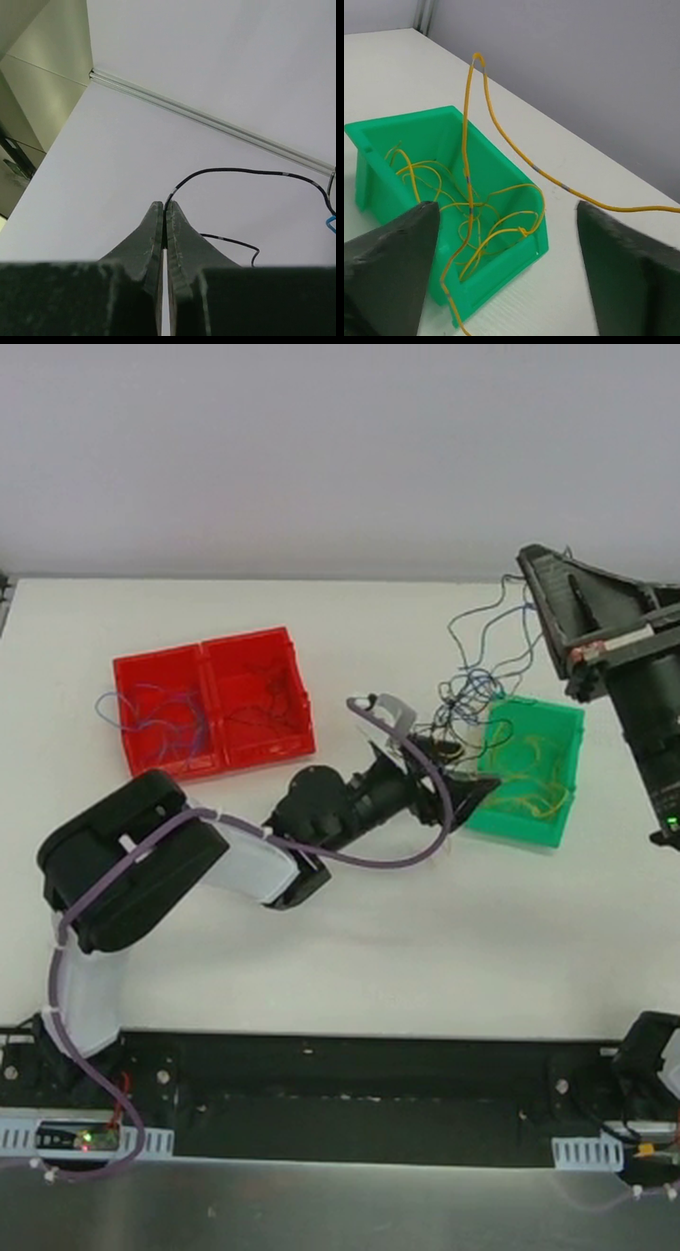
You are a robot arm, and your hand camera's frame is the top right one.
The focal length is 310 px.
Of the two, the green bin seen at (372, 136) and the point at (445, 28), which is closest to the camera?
the green bin seen at (372, 136)
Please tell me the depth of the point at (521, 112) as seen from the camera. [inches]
about 21.7in
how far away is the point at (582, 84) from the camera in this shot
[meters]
about 0.574m
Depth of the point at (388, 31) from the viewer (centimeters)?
about 59.5cm
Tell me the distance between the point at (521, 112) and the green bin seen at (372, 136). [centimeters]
about 32.5cm
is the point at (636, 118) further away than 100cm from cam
nope
